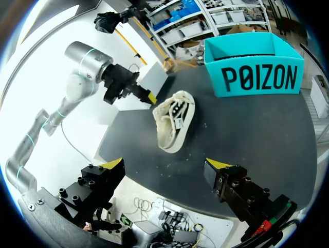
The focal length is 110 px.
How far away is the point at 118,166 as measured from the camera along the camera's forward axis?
0.094m

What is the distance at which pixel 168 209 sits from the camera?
2.510 ft

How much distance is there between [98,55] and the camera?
231 mm

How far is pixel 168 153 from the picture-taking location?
1.234 feet

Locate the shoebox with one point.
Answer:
(254, 75)

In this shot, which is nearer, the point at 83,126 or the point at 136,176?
the point at 136,176

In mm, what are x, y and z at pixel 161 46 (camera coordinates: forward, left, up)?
(2073, 82, 1762)

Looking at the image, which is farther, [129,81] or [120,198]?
[120,198]

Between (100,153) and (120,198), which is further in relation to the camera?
(120,198)

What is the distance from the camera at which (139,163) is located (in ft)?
1.398

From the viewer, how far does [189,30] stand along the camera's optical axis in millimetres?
1483

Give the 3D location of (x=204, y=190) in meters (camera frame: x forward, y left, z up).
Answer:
(0.242, -0.110, -0.183)

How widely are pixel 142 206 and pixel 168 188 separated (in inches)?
43.97

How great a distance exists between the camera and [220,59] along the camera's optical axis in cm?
46.3

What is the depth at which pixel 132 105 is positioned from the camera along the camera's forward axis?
25.84 inches

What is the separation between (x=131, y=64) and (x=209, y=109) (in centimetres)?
195.7

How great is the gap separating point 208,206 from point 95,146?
4.396ft

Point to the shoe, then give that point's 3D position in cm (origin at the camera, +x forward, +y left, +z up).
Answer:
(173, 121), at (35.0, -3.0, 0.5)

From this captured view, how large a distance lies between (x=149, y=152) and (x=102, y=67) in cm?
35.1
